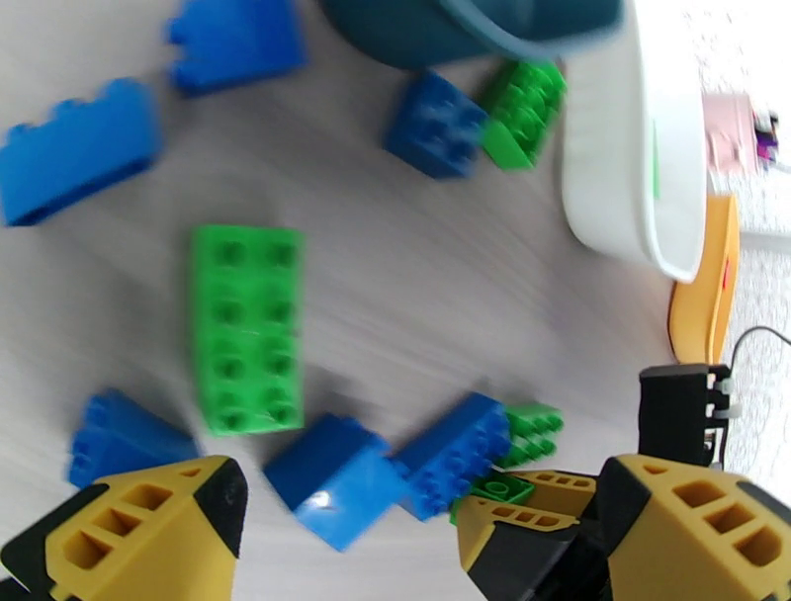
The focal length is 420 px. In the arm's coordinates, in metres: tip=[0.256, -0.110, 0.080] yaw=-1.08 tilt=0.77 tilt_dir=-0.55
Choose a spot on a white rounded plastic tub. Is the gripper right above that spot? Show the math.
White rounded plastic tub: pixel (633, 88)
Where the gripper would land: (286, 406)
Gap right in the image ≈ 0.158 m
Gap up in the image ≈ 0.148 m
Image right, in the arm's axes = (cos(yaw), sin(yaw)) = (cos(-1.08), sin(-1.08)) = (0.471, -0.882)
Image up, in the arm's axes = (-sin(yaw), cos(yaw)) = (0.882, 0.471)
Move = gap right · image right + gap up · image up = 0.158 · (0.471, -0.882) + 0.148 · (0.882, 0.471) = (0.205, -0.070) m
Goal = tip + move = (0.256, -0.110) + (0.205, -0.070) = (0.461, -0.180) m
Length of the move = √(0.205² + (-0.070)²) = 0.217 m
Lined up (within 0.02 m)? 0.217 ≥ 0.02, so no
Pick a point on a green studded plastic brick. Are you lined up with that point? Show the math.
Green studded plastic brick: pixel (245, 268)
Where the gripper would land: (286, 406)
Gap right in the image ≈ -0.019 m
Gap up in the image ≈ 0.052 m
Image right, in the arm's axes = (cos(yaw), sin(yaw)) = (cos(-1.08), sin(-1.08)) = (0.471, -0.882)
Image up, in the arm's axes = (-sin(yaw), cos(yaw)) = (0.882, 0.471)
Move = gap right · image right + gap up · image up = -0.019 · (0.471, -0.882) + 0.052 · (0.882, 0.471) = (0.037, 0.041) m
Goal = tip + move = (0.256, -0.110) + (0.037, 0.041) = (0.293, -0.069) m
Length of the move = √(0.037² + 0.041²) = 0.055 m
Lined up (within 0.02 m)? 0.055 ≥ 0.02, so no
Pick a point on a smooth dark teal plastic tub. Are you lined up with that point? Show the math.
Smooth dark teal plastic tub: pixel (407, 34)
Where the gripper would land: (286, 406)
Gap right in the image ≈ 0.025 m
Gap up in the image ≈ 0.129 m
Image right, in the arm's axes = (cos(yaw), sin(yaw)) = (cos(-1.08), sin(-1.08)) = (0.471, -0.882)
Image up, in the arm's axes = (-sin(yaw), cos(yaw)) = (0.882, 0.471)
Move = gap right · image right + gap up · image up = 0.025 · (0.471, -0.882) + 0.129 · (0.882, 0.471) = (0.126, 0.039) m
Goal = tip + move = (0.256, -0.110) + (0.126, 0.039) = (0.382, -0.071) m
Length of the move = √(0.126² + 0.039²) = 0.132 m
Lined up (within 0.02 m)? 0.132 ≥ 0.02, so no
